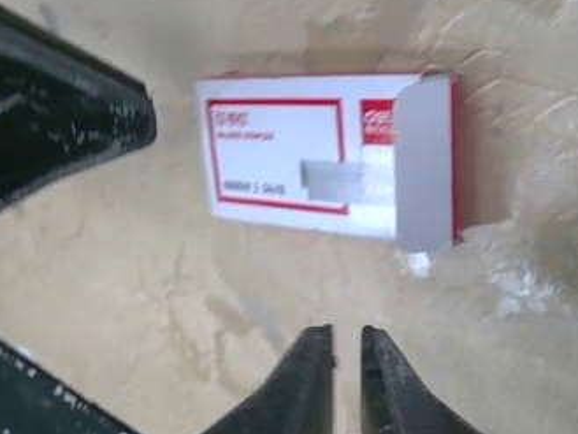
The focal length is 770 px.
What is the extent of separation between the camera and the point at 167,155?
0.775 ft

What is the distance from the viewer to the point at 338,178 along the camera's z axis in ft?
0.575

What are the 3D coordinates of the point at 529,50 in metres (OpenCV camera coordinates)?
(0.049, -0.034, 0.154)

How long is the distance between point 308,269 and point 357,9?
0.070 meters

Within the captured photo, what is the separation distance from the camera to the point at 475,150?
16.7cm

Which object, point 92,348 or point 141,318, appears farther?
point 92,348

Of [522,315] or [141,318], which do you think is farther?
[141,318]

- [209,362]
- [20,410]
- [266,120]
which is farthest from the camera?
[20,410]

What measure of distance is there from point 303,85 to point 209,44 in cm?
4.8

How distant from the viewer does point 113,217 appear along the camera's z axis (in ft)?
0.855

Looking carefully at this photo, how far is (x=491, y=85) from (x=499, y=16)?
14 mm

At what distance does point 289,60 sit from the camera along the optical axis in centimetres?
19.6

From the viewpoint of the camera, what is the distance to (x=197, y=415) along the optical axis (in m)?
0.257

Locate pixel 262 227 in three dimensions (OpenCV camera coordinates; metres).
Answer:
(-0.007, 0.003, 0.216)

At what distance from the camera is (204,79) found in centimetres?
19.7

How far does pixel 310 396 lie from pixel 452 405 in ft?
0.311

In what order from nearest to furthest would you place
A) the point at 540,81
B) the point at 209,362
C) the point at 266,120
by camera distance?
the point at 540,81 → the point at 266,120 → the point at 209,362

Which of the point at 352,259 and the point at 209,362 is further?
the point at 209,362

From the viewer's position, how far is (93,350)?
0.289 metres

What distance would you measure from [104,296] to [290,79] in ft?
0.432

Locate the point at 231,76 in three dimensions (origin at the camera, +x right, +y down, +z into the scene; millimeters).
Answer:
(-15, -37, 205)

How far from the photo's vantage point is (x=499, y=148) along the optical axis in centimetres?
16.3

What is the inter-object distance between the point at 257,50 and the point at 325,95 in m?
0.038
